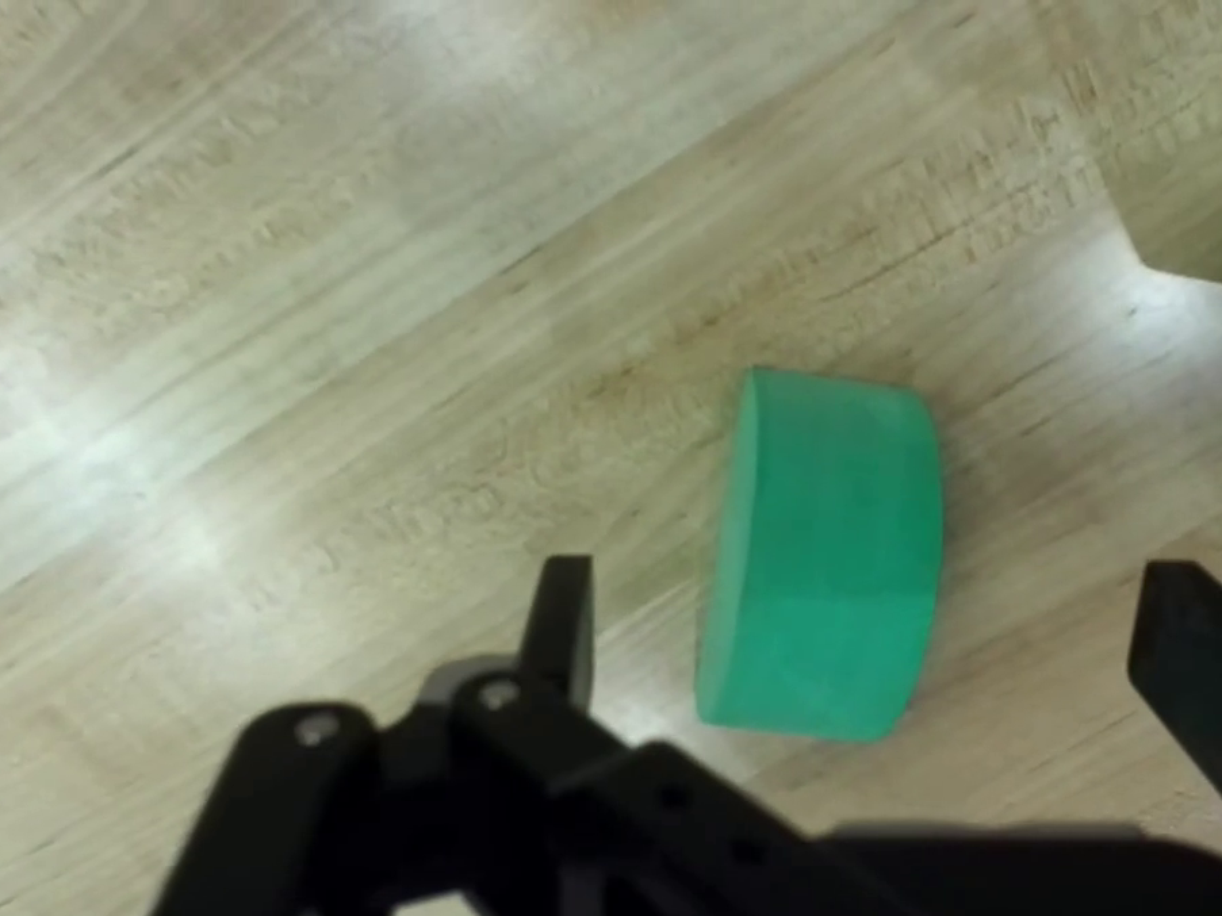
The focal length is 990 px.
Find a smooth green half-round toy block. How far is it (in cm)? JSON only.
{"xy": [835, 562], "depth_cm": 18.4}
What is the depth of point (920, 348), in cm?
22.8
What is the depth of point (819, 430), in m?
0.194
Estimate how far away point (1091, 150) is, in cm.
21.7
